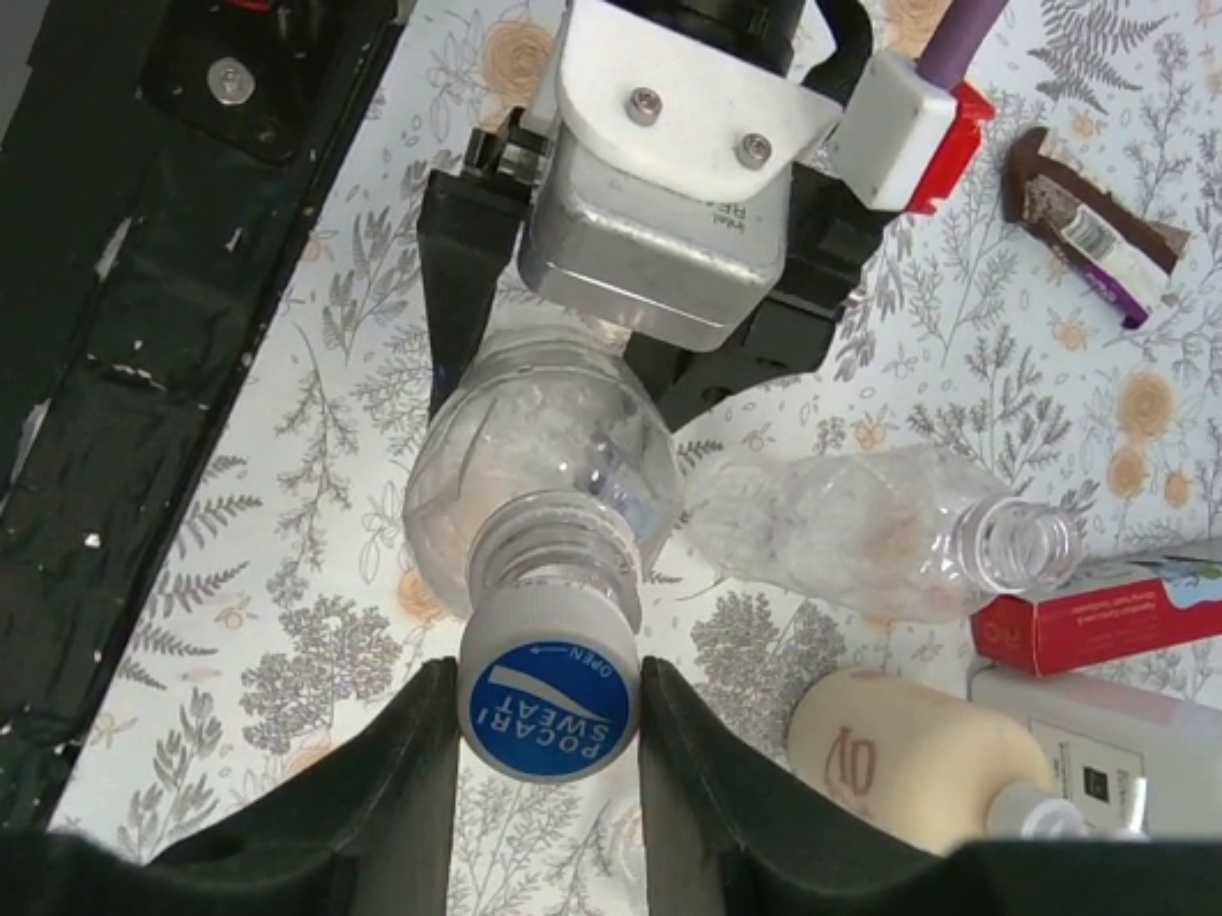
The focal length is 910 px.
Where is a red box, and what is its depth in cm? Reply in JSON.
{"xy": [1135, 604], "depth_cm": 48.1}
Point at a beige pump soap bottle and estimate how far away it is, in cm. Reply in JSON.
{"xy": [923, 765], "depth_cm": 38.3}
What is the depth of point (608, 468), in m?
0.189
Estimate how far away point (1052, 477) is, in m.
0.519
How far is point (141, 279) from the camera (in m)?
0.399
